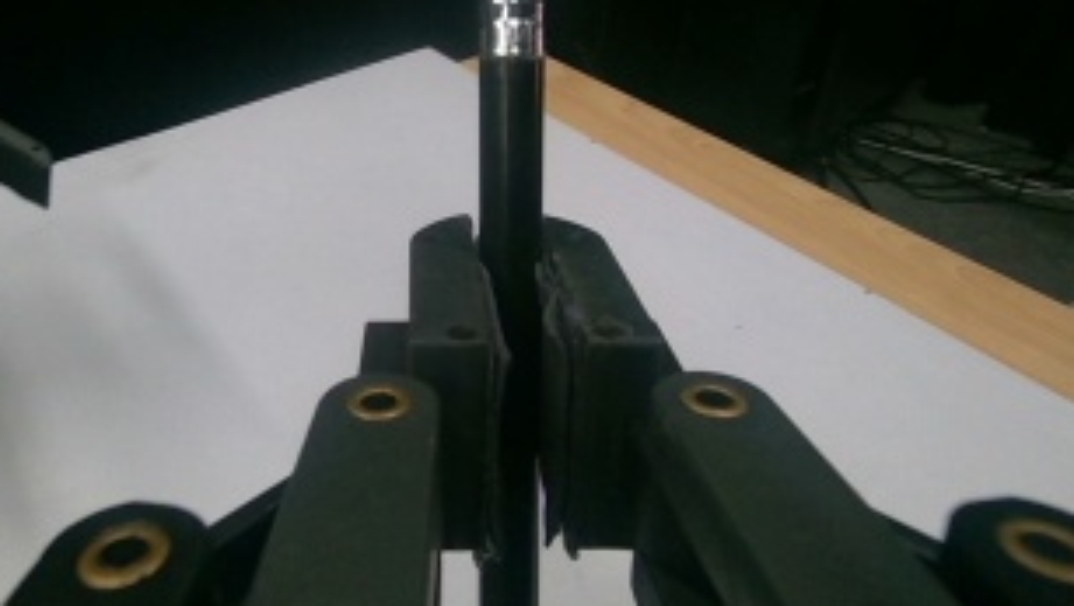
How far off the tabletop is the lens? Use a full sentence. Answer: The camera is 10 inches above the tabletop.
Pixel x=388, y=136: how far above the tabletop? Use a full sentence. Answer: Pixel x=388, y=136 is 0 inches above the tabletop.
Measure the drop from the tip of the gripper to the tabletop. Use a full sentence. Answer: The tool tip's height over the tabletop is 8 inches.
